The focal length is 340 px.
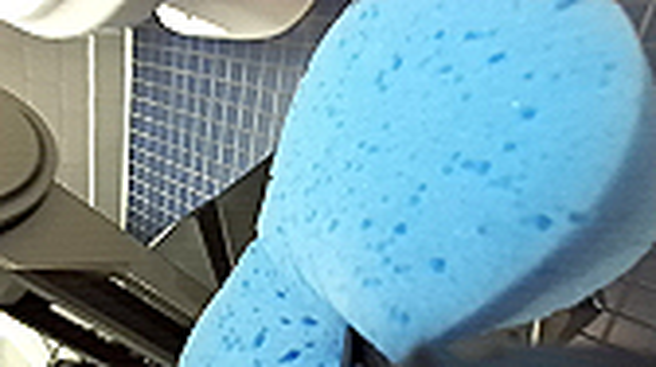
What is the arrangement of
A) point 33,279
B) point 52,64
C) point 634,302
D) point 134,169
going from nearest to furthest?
point 33,279, point 634,302, point 52,64, point 134,169

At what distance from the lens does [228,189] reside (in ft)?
1.951

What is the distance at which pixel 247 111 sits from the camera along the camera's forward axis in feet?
2.766

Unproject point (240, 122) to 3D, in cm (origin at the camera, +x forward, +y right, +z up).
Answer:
(86.1, -19.8, 16.0)

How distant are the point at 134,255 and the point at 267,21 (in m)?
0.567

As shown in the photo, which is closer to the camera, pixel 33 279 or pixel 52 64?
pixel 33 279

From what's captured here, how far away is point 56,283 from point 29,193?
0.079 m

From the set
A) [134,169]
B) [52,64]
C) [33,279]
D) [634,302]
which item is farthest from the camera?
[134,169]

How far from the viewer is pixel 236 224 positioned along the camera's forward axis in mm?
559

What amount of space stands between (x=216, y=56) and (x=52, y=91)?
1.573 ft

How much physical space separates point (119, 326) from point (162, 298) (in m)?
0.040

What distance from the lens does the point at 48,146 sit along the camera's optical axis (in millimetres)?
271

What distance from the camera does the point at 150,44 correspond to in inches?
39.75

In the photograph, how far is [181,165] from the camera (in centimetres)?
101.1

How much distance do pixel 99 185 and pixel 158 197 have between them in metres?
0.202

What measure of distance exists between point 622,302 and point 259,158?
2.394ft

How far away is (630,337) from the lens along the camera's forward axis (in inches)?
19.91

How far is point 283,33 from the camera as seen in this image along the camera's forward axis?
0.757 metres

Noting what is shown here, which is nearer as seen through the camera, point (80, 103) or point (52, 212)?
point (52, 212)

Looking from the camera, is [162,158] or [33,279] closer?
[33,279]

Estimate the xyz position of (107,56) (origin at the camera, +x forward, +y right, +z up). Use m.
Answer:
(1.032, -0.643, 0.396)

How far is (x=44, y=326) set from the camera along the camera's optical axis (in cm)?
32.6

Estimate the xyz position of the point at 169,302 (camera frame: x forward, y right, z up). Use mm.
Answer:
(326, -143, -111)
